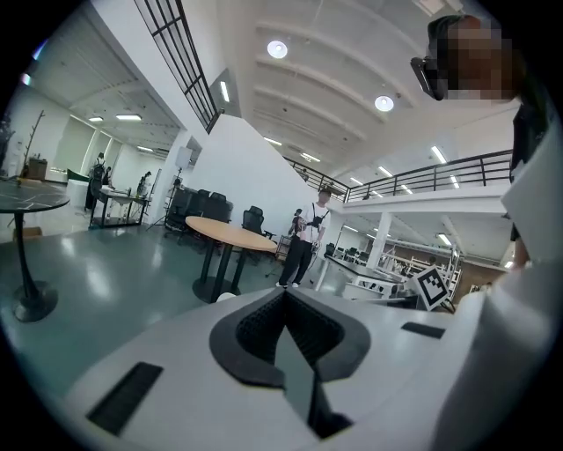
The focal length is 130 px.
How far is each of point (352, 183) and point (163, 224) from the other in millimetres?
9565

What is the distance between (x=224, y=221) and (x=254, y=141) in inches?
93.56

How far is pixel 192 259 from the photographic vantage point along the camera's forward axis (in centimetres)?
174.7

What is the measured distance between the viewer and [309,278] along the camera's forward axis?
285.0cm

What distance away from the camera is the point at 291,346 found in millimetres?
1018

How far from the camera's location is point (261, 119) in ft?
18.389

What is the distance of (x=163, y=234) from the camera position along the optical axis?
205.6 cm

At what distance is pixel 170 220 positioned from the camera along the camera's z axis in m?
2.384

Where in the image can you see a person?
(307, 236)

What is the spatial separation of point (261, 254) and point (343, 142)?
247.36 inches

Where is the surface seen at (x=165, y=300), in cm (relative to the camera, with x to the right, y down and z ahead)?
(-101.0, 66.0, 85.6)

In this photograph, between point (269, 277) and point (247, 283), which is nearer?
point (247, 283)

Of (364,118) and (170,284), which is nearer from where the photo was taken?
(170,284)

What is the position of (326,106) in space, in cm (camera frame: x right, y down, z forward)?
(178.7, -467.2, 401.2)

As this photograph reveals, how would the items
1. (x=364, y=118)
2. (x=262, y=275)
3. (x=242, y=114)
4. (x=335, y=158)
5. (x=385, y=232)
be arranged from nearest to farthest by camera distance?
1. (x=262, y=275)
2. (x=385, y=232)
3. (x=364, y=118)
4. (x=242, y=114)
5. (x=335, y=158)

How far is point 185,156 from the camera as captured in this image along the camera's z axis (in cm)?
198.9

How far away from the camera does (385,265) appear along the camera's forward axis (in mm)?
3316

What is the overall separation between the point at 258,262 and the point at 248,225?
0.790 metres
